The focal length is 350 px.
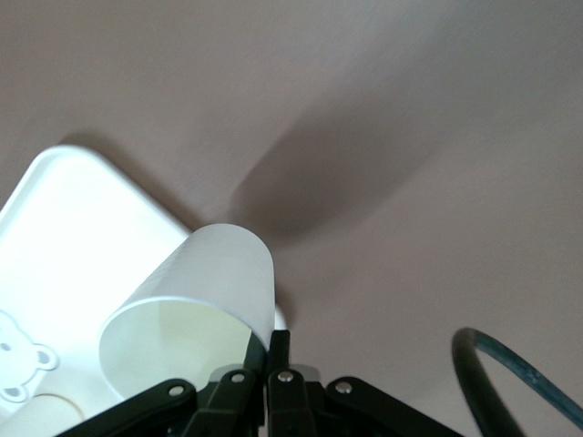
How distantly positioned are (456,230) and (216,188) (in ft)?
0.543

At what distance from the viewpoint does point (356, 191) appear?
23.3 centimetres

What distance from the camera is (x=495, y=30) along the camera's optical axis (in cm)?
19.1

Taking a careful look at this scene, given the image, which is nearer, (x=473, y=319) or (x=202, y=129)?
(x=202, y=129)

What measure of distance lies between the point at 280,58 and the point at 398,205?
11.9cm

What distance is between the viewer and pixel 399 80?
0.673ft

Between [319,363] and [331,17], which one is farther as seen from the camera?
[319,363]

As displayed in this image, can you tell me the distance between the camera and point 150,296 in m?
0.129

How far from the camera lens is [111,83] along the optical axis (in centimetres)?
22.0

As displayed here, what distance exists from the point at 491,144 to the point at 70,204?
285 mm

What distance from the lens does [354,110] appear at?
0.701 ft

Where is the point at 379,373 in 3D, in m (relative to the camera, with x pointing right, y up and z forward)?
(0.071, -0.128, 0.291)

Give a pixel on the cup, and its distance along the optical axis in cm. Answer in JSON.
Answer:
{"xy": [196, 295], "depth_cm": 13.1}

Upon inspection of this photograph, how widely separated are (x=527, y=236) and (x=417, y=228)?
0.241 ft

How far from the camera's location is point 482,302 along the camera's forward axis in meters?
0.257

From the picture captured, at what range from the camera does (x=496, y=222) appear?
233 millimetres

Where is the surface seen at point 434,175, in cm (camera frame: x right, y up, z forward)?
(9.0, 2.9, 22.4)

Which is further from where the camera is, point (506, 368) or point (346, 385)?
point (506, 368)
